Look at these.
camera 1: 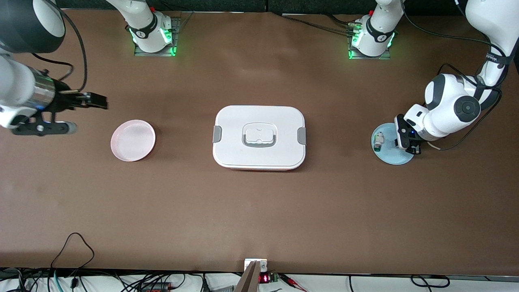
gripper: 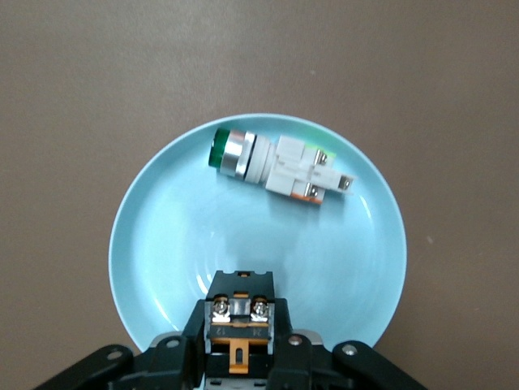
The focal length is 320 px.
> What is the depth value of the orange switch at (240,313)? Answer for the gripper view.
It's 128 mm away.
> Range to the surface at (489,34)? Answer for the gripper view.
205 mm, roughly.
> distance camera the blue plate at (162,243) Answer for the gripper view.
Approximately 204 mm.
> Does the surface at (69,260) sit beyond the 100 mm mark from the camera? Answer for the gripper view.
Yes
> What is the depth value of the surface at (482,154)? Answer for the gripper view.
Its depth is about 213 mm.
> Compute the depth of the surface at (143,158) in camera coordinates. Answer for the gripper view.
Close to 200 mm.
